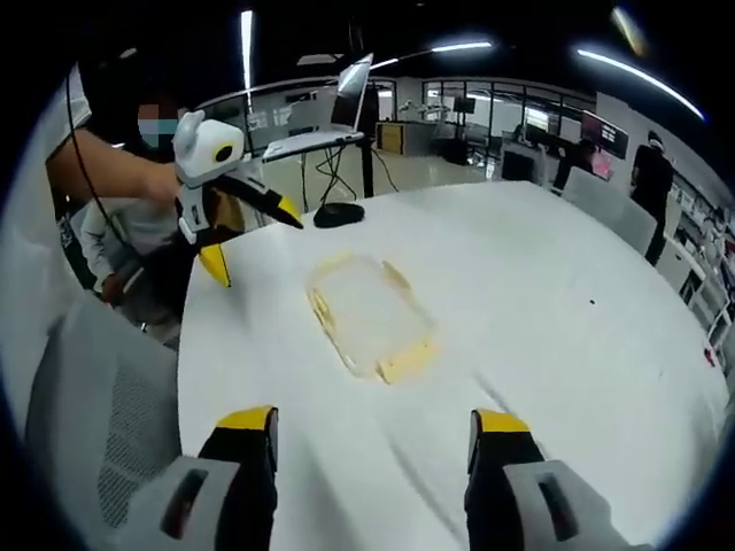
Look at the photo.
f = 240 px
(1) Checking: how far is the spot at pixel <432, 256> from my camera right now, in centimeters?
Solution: 37.0cm
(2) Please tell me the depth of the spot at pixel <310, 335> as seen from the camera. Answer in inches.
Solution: 10.4in
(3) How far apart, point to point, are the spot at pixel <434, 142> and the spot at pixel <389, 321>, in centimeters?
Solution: 471.5cm
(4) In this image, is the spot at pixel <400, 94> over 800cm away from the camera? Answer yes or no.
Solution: No
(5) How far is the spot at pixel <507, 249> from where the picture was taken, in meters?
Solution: 0.386m
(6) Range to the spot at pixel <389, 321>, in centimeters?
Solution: 27.4cm
